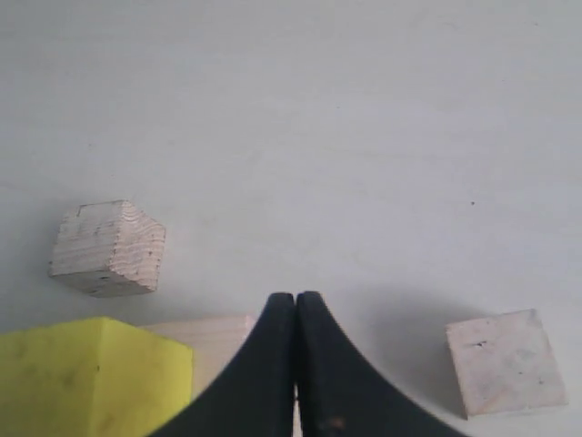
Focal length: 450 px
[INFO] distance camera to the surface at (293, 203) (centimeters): 31.3
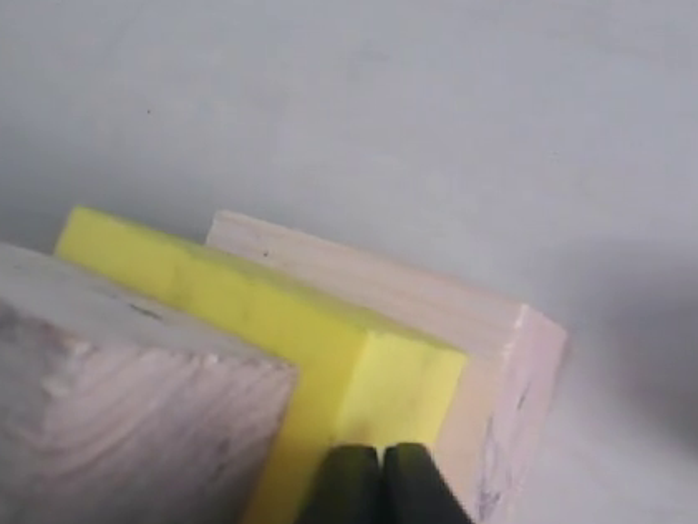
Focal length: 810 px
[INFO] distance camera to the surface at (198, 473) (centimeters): 9.9
